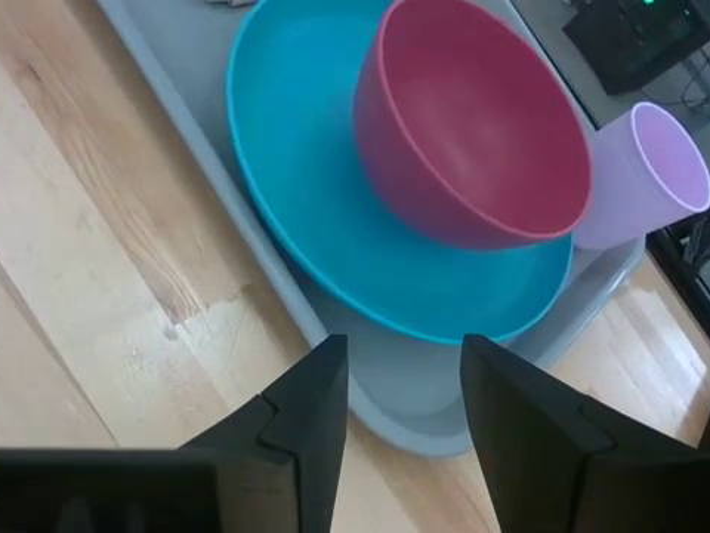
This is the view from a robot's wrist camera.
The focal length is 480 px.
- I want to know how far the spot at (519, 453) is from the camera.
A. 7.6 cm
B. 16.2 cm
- A. 7.6 cm
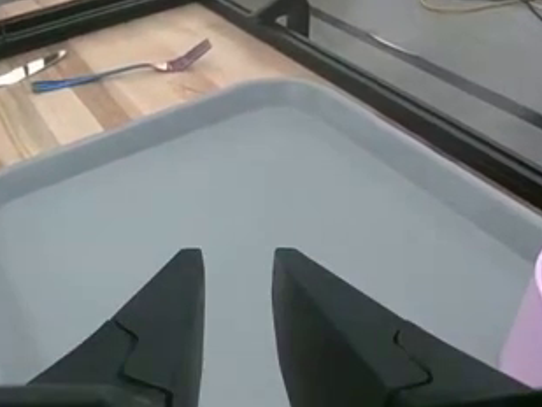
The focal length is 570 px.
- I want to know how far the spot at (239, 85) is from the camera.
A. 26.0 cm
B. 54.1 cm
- B. 54.1 cm
